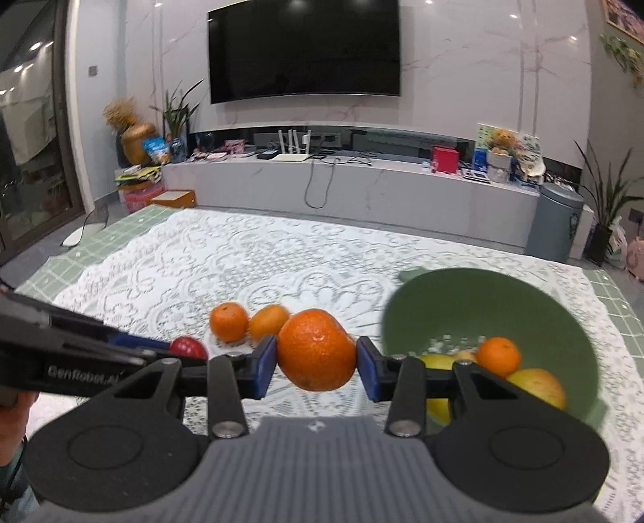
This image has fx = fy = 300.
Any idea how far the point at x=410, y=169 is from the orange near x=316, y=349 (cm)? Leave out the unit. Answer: 153
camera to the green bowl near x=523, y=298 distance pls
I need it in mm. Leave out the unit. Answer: 253
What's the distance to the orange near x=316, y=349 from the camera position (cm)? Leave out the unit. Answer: 13
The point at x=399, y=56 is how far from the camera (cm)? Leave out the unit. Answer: 125
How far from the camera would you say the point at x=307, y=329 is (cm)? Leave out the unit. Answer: 13
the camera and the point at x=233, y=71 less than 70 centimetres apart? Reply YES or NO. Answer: NO.
